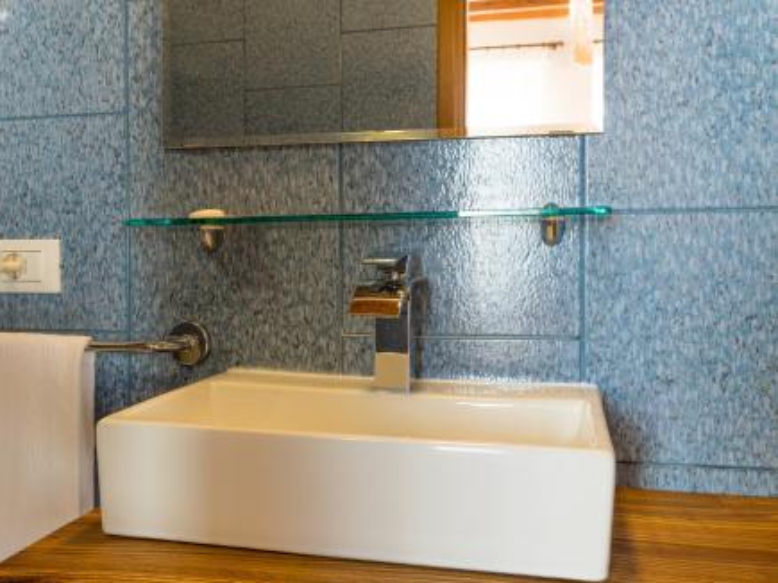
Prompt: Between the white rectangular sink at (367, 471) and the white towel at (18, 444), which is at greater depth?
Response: white towel

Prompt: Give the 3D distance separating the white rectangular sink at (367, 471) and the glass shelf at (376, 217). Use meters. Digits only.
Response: 0.42

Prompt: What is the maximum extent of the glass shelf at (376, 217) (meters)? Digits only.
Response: 0.63

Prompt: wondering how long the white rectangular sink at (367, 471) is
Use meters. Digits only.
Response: 0.59

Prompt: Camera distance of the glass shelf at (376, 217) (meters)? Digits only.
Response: 1.62

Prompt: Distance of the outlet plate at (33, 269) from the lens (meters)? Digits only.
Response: 1.84

